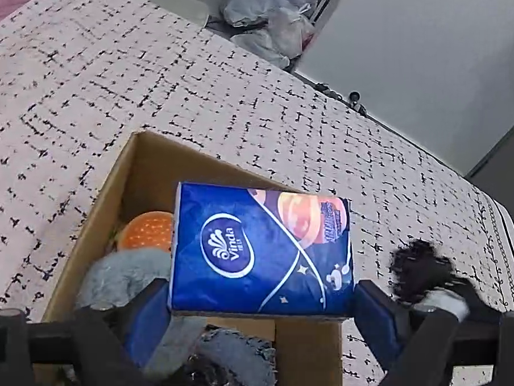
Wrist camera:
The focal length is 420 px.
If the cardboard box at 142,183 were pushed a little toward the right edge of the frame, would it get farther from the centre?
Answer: No.
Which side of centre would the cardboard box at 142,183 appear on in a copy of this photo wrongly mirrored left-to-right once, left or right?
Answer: Right.
